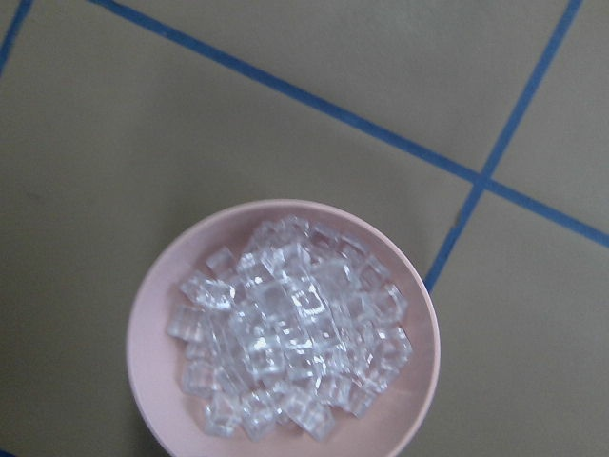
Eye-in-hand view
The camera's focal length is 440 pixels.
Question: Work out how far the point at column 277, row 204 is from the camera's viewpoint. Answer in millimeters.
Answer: Around 275 millimeters.

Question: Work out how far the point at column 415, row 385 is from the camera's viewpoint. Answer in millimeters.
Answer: Around 305 millimeters.

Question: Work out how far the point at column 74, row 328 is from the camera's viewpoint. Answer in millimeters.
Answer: Around 383 millimeters.

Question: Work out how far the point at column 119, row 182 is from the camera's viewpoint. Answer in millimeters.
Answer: Around 372 millimeters.

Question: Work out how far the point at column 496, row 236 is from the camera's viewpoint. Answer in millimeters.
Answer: Around 371 millimeters.

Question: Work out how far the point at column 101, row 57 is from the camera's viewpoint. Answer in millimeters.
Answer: Around 363 millimeters.

